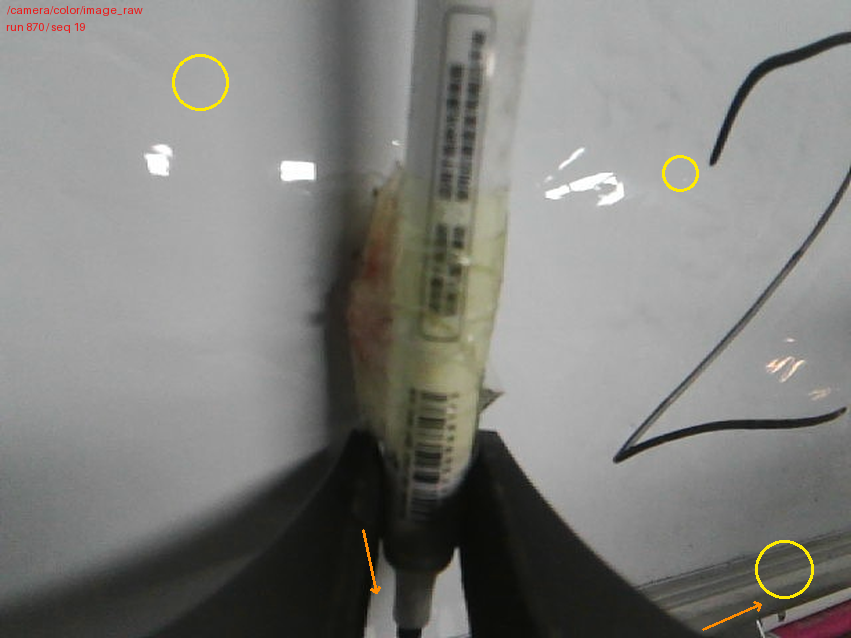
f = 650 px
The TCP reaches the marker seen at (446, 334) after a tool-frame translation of 3 millimetres to the right, 36 millimetres up and 17 millimetres back.
